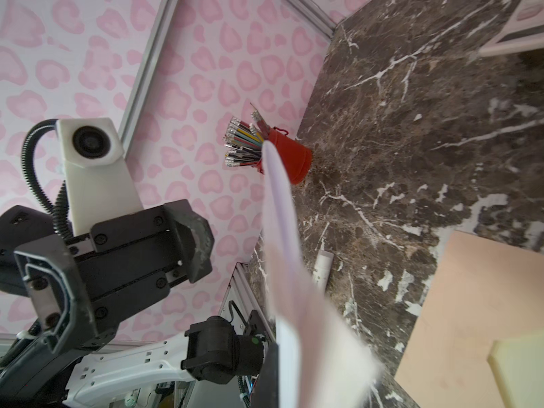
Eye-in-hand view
the spot at pixel <202, 210> camera range	68.3 cm
dist the spot at pixel <69, 191> to the spot at pixel <308, 384>	19.4 cm
the spot at pixel <69, 191> depth estimate	16.8 cm
more distant of the spot at pixel <402, 285> / the spot at pixel <308, 384>	the spot at pixel <402, 285>
distance from camera to the spot at pixel <159, 318>	70.3 cm
